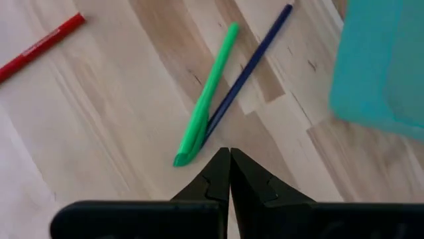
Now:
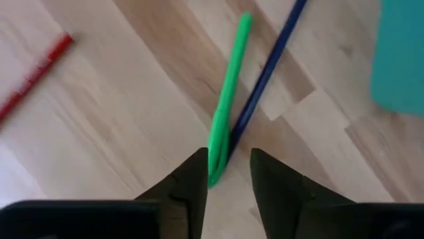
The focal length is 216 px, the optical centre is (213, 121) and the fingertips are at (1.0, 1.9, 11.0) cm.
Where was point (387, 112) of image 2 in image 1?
[342, 121]
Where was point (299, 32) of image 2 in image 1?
[276, 44]
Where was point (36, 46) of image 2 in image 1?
[49, 21]
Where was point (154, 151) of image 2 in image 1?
[140, 127]
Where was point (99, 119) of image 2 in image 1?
[94, 91]
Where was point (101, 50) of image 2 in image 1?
[108, 33]
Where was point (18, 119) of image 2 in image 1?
[19, 81]
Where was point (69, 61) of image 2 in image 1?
[77, 37]
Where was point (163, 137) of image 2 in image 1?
[150, 116]
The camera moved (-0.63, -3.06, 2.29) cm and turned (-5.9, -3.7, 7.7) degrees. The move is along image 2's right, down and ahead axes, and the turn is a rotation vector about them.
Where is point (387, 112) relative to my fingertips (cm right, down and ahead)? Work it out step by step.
In image 1: (342, 121)
Lens distortion: small
With the camera's turn undone = (342, 121) rotated by (5.9, 3.7, -7.7) degrees = (360, 79)
Shift in y = 79 - 112 = -33 px
Pixels from centre = 79 - 121 = -42 px
Depth = (focal length · move down - pixels from centre · move ahead) / shift = (216 · (-3.06) - (-42) · 2.29) / (-33) = (-660.96 - (-96.18)) / (-33) = -564.78 / (-33) = 17.1 cm
Right of the camera ≈ 14.0 cm
Down from the camera ≈ -0.7 cm
From the fingertips = (right, down, depth) - fingertips = (14.0, -0.7, 17.1) - (1.0, 1.9, 11.0) = (13.0, -2.6, 6.1) cm
Would closing now pinch that exact spot? no
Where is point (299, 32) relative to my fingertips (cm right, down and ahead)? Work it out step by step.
In image 1: (276, 44)
Lens distortion: small
With the camera's turn undone = (276, 44) rotated by (5.9, 3.7, -7.7) degrees = (281, 7)
Shift in y = 7 - 32 = -25 px
Pixels from centre = 7 - 121 = -114 px
Depth = (focal length · move down - pixels from centre · move ahead) / shift = (216 · (-3.06) - (-114) · 2.29) / (-25) = (-660.96 - (-261.06)) / (-25) = -399.9 / (-25) = 16.0 cm
Right of the camera = (x - centre x) · depth / focal length = (299 - 213) · 16.0 / 216 = 6.4 cm
Down from the camera = (y - centre y) · depth / focal length = (32 - 121) · 16.0 / 216 = -6.6 cm
From the fingertips = (right, down, depth) - fingertips = (6.4, -6.6, 16.0) - (1.0, 1.9, 11.0) = (5.4, -8.5, 5.0) cm
Would closing now pinch that exact spot? no
